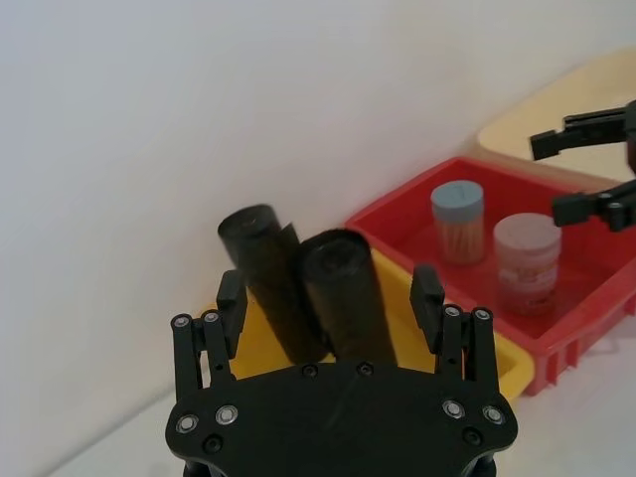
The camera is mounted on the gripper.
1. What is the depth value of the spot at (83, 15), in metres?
0.272 metres
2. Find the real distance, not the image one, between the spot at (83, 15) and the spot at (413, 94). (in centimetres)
32.4 centimetres
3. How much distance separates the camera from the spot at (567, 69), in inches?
22.0 inches
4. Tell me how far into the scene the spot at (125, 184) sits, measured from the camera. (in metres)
0.322 metres
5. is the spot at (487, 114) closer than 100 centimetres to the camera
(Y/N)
Y
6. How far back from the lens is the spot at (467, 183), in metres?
0.396 metres
